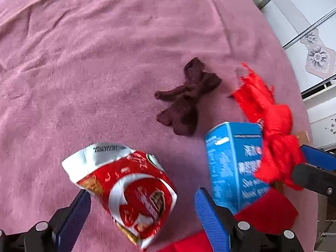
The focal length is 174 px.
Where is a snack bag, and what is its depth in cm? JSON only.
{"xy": [131, 192], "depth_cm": 12.0}
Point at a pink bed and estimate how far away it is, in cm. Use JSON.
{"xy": [57, 72], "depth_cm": 15.4}
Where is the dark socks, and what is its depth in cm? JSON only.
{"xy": [184, 105], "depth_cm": 15.6}
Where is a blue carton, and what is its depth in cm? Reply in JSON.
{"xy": [231, 167], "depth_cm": 13.7}
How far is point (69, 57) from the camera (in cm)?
16.1
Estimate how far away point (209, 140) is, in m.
0.170
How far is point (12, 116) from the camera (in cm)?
13.2
